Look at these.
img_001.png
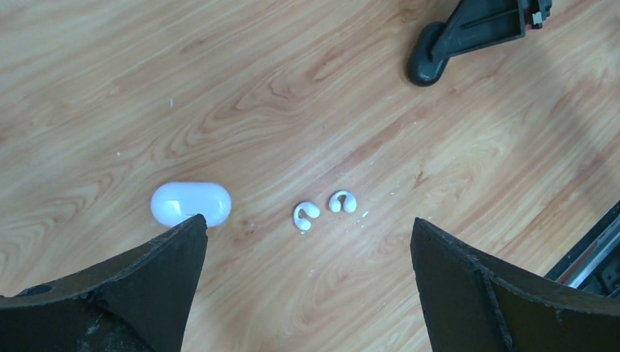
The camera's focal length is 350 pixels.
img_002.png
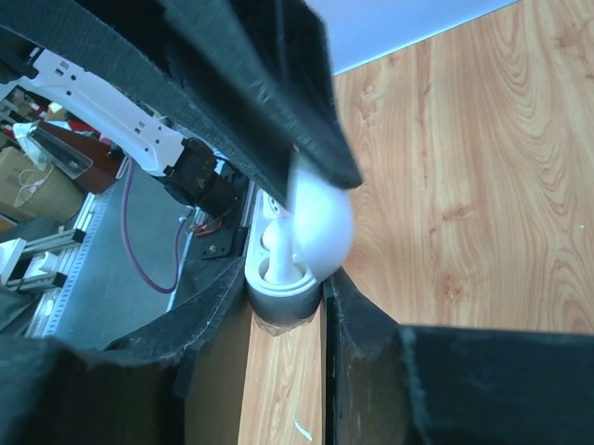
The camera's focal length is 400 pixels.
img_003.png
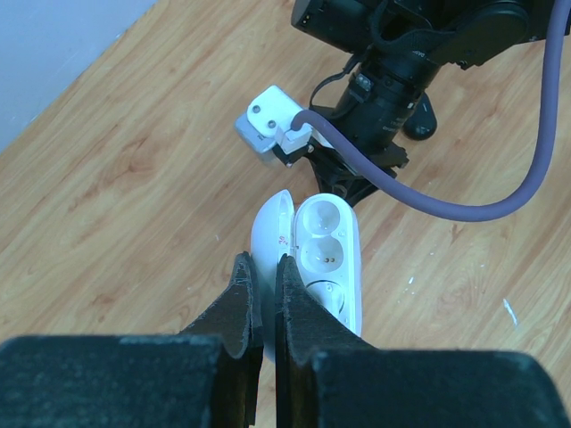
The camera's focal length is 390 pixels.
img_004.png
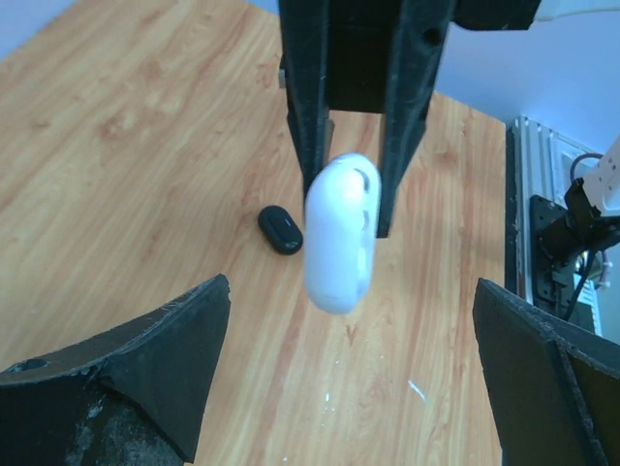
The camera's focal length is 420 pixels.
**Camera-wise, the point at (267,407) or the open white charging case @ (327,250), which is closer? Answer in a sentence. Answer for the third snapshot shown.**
The point at (267,407) is nearer.

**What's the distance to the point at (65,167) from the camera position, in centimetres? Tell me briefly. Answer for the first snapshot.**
Around 29.8cm.

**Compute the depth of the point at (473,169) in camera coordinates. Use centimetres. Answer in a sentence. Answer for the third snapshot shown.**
Its depth is about 45.4cm.

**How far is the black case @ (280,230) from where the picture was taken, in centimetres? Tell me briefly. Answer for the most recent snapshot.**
49.6cm or so.

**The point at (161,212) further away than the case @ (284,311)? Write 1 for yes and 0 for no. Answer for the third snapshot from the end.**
1

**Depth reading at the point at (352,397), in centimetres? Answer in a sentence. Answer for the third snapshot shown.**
The depth is 3.1cm.

